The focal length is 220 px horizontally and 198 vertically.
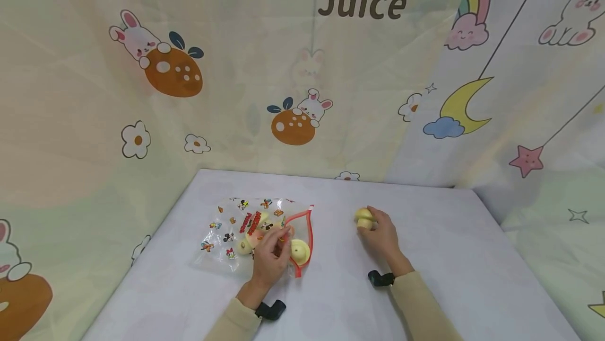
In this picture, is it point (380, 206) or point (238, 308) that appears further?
point (380, 206)

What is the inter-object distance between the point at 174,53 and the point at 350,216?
656mm

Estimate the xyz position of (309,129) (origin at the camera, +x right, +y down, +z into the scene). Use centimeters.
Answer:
(2.4, -13.5, 65.6)

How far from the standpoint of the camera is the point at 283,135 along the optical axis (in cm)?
68.6

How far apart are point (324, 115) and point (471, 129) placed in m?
0.418

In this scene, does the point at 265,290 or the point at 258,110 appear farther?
the point at 258,110

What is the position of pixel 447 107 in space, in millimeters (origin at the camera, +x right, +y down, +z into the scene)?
(391, -186, 587)

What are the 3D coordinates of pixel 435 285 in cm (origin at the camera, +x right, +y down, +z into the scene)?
(31.2, 29.8, 51.4)

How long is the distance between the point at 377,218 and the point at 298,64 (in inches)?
18.68

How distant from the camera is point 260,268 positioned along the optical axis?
444mm

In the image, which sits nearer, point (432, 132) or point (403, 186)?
point (432, 132)

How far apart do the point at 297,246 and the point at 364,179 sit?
417 millimetres

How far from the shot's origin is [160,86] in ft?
1.818

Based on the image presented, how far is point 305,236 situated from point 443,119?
1.725ft

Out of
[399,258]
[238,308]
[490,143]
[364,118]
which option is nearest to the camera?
[238,308]

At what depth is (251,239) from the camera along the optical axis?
540 millimetres

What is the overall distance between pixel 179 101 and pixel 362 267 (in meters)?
0.673

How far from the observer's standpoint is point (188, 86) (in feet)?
1.865

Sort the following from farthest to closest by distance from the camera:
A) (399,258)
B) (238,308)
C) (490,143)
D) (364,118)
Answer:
1. (490,143)
2. (364,118)
3. (399,258)
4. (238,308)

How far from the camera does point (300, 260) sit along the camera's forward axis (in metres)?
0.519

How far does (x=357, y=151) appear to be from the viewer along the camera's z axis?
2.336ft

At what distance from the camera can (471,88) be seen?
0.549 meters

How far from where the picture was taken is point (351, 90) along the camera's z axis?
1.868 ft
